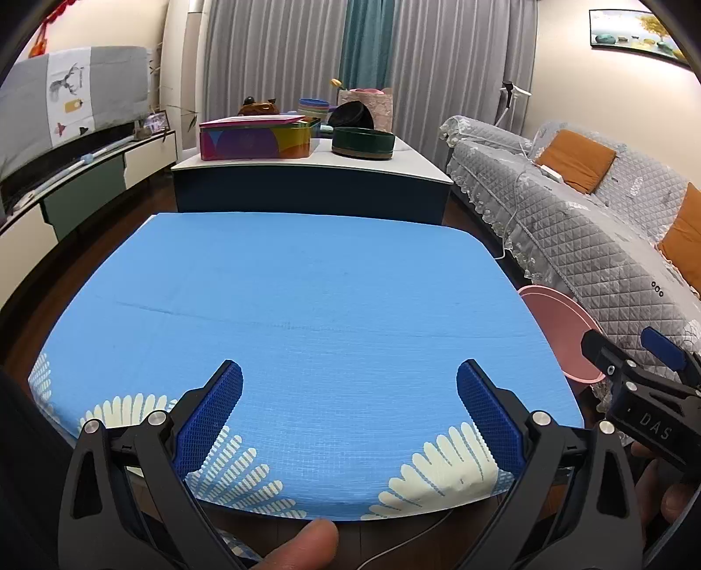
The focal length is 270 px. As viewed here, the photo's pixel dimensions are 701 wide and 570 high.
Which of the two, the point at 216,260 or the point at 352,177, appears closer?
the point at 216,260

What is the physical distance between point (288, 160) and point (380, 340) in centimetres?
39.1

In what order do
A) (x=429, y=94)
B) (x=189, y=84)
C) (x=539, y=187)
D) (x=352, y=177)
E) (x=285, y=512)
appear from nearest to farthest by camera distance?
(x=285, y=512) < (x=352, y=177) < (x=539, y=187) < (x=189, y=84) < (x=429, y=94)

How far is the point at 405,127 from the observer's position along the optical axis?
6.538ft

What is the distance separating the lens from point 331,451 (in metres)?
0.19

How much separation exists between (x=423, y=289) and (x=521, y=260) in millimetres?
814

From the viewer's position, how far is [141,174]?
114.6 cm

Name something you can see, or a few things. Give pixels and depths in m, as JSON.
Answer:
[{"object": "blue cloth", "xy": [306, 316], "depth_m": 0.306}, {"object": "dark round tin", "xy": [363, 143], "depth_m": 0.512}, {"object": "low table", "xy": [306, 166], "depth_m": 0.465}, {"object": "pink bin", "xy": [557, 324], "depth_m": 0.476}, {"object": "colourful box", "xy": [259, 143], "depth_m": 0.462}]

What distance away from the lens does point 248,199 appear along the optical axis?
49.8 cm

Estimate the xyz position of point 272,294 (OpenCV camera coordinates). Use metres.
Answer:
(-0.098, 0.011, 0.327)

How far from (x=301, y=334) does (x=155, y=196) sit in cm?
184.7

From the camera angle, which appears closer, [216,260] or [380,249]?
[216,260]

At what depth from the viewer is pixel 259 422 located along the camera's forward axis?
0.654 ft

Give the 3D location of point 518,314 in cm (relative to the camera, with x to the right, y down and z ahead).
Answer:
(24.9, 4.2, 34.5)

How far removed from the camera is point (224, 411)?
0.281 feet

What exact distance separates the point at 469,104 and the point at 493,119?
0.947ft

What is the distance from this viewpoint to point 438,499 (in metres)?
0.16

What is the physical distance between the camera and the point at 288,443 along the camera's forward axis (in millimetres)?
187
